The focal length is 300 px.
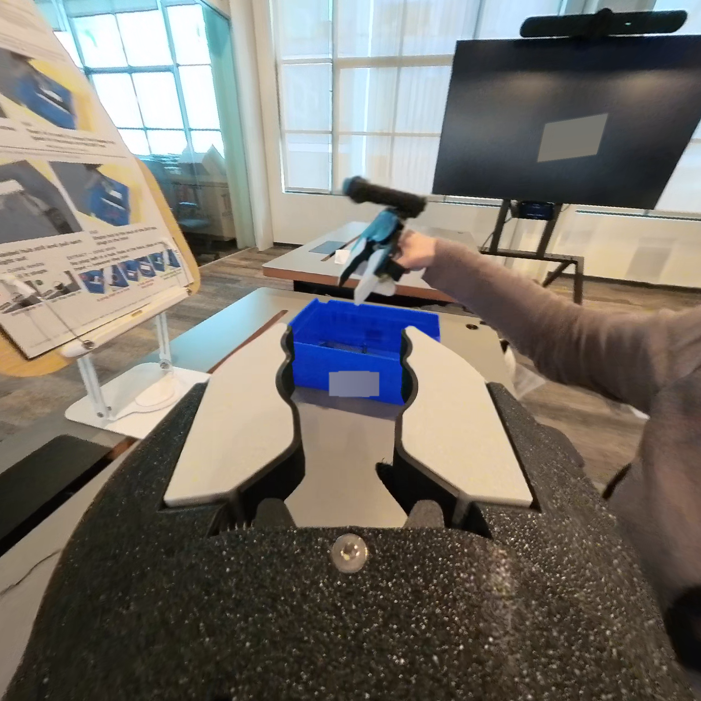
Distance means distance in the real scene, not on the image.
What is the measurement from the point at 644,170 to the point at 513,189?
84.1 centimetres

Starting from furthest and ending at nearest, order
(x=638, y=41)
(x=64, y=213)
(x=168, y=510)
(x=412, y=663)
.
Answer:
(x=638, y=41) → (x=64, y=213) → (x=168, y=510) → (x=412, y=663)

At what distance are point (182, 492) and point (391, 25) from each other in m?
4.67

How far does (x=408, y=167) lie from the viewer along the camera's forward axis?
3702mm

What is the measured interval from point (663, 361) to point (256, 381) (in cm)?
43.7

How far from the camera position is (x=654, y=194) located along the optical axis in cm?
218.5

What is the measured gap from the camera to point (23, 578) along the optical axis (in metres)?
0.29

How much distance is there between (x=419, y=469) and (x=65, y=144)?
22.23 inches

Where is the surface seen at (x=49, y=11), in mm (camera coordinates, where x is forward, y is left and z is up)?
(3544, 3627, 4085)

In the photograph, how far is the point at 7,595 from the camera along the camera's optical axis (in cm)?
27.9

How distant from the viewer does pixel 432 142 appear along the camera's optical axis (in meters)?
3.51

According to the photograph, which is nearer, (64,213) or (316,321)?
(64,213)

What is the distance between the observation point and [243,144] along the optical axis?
3805mm

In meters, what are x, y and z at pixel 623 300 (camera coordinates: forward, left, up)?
(3.112, -2.866, 0.525)

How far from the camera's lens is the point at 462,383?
91 mm

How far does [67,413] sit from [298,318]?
0.41m

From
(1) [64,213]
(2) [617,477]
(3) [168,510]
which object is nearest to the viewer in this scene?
(3) [168,510]

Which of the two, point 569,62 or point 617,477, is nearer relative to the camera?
point 617,477

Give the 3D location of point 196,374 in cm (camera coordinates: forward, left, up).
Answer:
(57.7, 30.2, -4.6)

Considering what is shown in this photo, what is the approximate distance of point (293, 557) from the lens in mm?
48

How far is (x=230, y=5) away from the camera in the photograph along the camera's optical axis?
3.08 meters

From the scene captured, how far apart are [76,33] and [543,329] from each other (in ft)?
20.77

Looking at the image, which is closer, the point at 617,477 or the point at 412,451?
the point at 412,451
